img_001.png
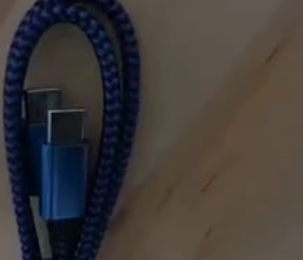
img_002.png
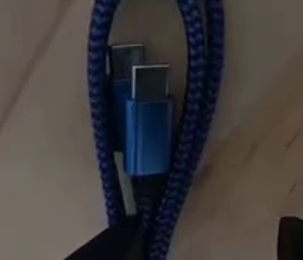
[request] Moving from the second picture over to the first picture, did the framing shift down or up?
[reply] Up.
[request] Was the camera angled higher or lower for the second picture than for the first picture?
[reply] Lower.
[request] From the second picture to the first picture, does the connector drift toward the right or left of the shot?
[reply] Left.
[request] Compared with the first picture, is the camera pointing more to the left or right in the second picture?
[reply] Left.
